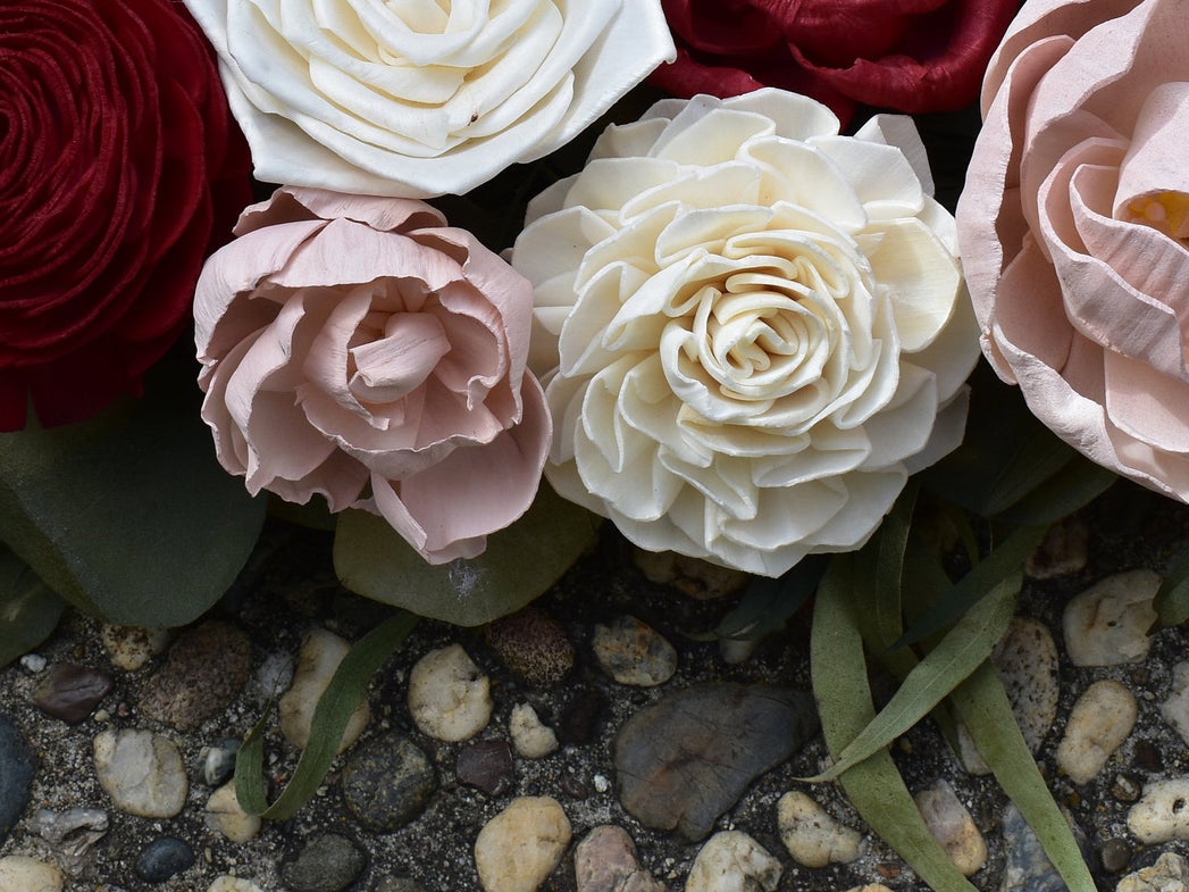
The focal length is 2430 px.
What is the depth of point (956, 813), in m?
0.377
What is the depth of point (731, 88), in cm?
34.7
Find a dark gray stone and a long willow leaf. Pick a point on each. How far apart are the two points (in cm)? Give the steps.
Dark gray stone: pixel (706, 752), depth ≈ 38.0 cm
Long willow leaf: pixel (881, 769), depth ≈ 36.9 cm
Offset across the image ≈ 2.6 cm
Depth offset = 38.0 - 36.9 = 1.1 cm
Distance = sqrt(offset across the image^2 + depth offset^2) = sqrt(2.6^2 + 1.1^2) = 2.8 cm
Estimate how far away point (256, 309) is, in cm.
33.4
